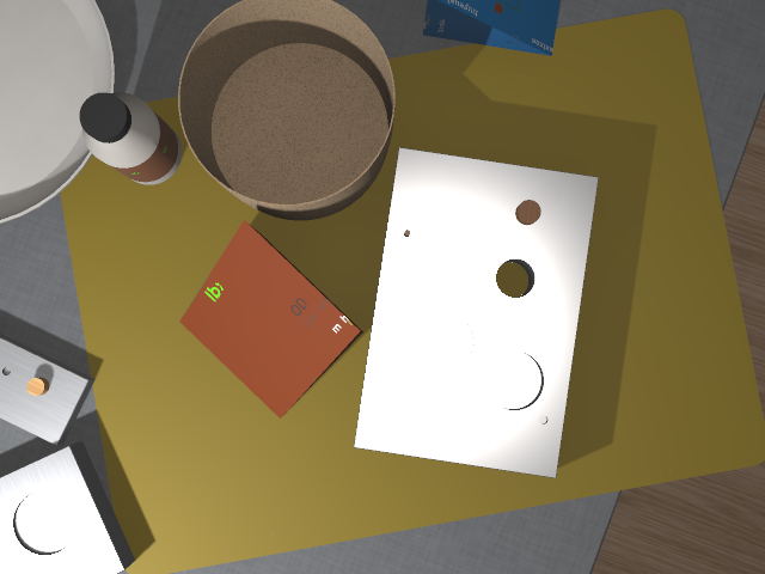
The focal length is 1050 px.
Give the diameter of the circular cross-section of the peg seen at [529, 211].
approximately 0.7 inches

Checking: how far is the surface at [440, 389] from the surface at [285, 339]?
approximately 4.6 inches

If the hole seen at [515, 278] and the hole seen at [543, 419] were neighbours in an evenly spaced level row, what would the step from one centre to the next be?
approximately 4.1 inches

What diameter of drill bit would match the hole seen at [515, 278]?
approximately 1.1 inches

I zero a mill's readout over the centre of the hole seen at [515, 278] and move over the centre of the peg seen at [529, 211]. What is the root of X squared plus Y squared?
approximately 1.9 inches

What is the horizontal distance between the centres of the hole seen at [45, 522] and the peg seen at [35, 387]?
approximately 3.8 inches

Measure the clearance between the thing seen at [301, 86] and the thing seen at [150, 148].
approximately 0.8 inches

